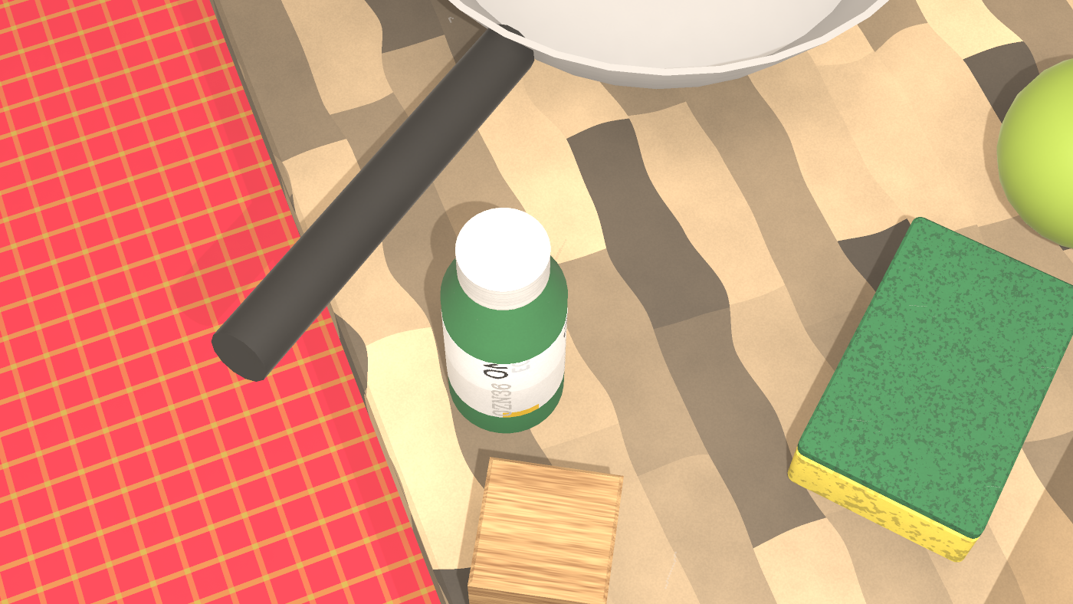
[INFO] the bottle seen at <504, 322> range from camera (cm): 56.0
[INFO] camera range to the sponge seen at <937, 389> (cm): 60.4
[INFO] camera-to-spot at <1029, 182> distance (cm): 63.0
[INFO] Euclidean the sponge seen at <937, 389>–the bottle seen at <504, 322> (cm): 15.7
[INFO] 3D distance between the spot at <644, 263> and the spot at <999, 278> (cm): 13.0
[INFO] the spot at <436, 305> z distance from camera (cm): 65.4
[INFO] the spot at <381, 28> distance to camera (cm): 71.0
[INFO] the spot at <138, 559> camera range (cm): 139.8
